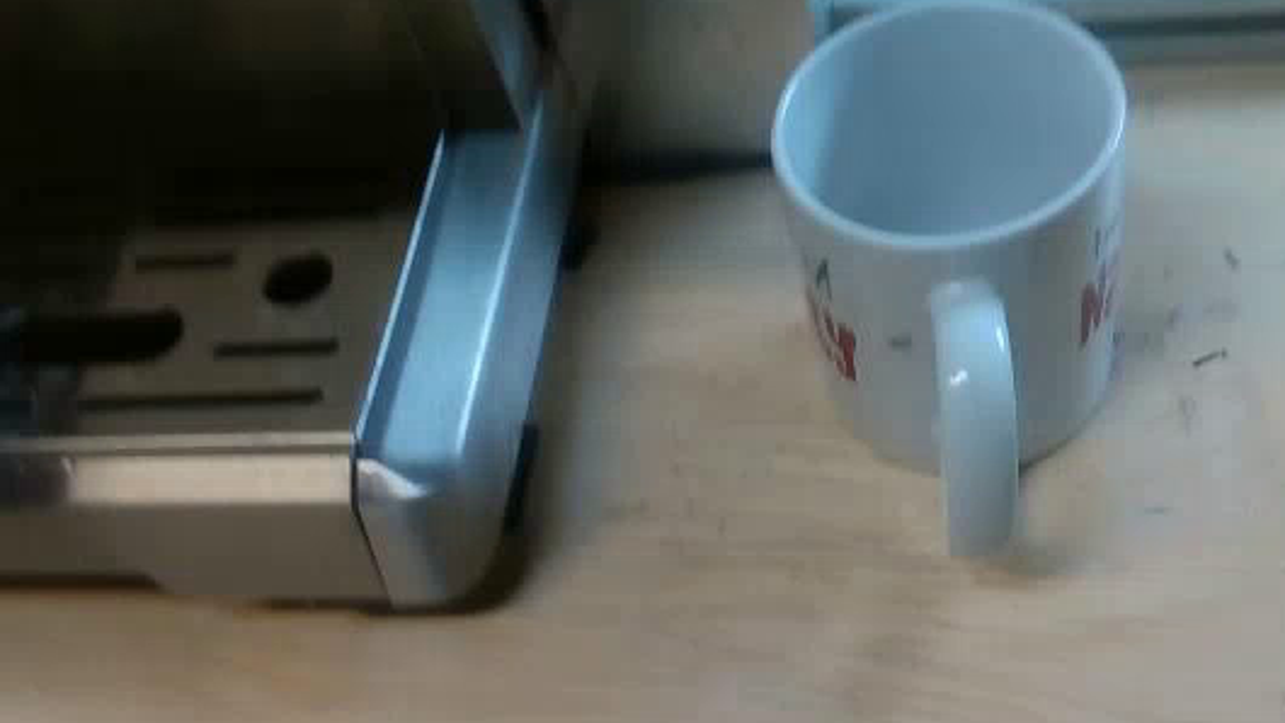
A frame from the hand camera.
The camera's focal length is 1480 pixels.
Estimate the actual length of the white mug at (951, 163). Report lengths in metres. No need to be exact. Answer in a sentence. The real-world length of the white mug at (951, 163) comes to approximately 0.12 metres.
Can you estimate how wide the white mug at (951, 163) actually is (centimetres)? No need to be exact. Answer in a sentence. To grasp the white mug at (951, 163), the gripper must open about 8 centimetres.
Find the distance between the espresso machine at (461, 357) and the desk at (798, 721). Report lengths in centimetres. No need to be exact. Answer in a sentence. A straight line from the espresso machine at (461, 357) to the desk at (798, 721) would be 13 centimetres long.
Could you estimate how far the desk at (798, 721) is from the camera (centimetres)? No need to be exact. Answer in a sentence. Measured from the camera, the desk at (798, 721) is 37 centimetres away.
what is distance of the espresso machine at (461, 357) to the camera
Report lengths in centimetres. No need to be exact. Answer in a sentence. From the viewpoint of this photo, the espresso machine at (461, 357) is 38 centimetres away.
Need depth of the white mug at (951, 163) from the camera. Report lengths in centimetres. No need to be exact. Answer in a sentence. The range from the camera to the white mug at (951, 163) is 40 centimetres.
